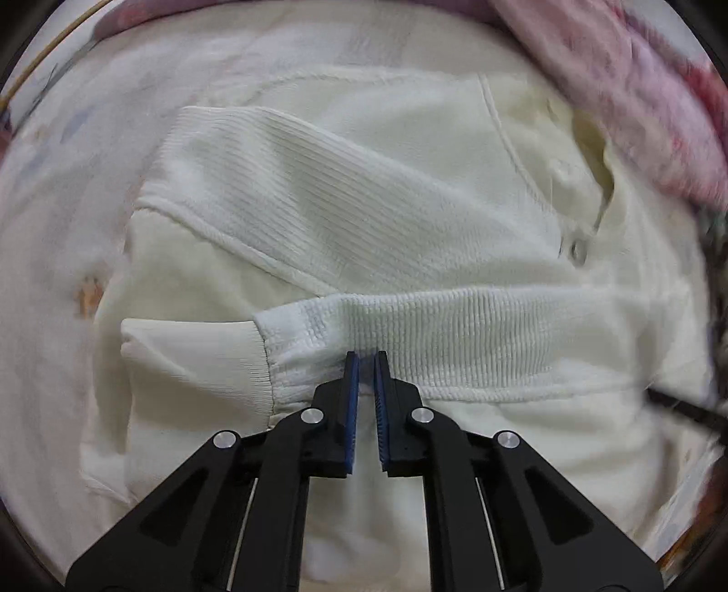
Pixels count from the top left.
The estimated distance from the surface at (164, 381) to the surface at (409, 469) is 10.6 centimetres.
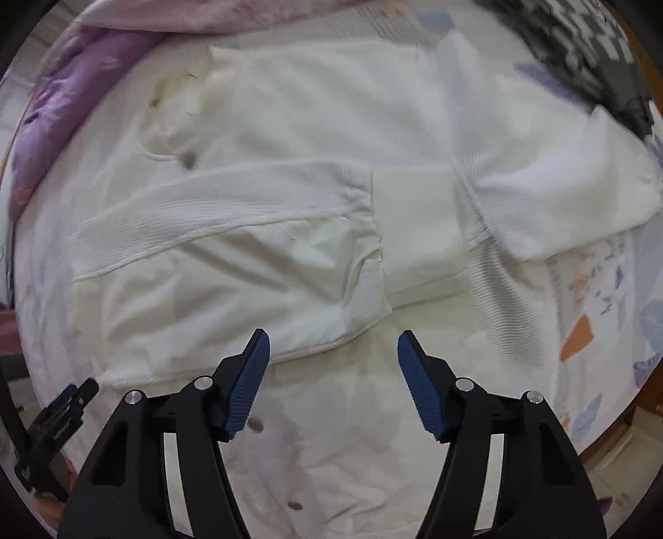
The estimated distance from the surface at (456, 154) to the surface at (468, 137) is 2.9 centimetres.
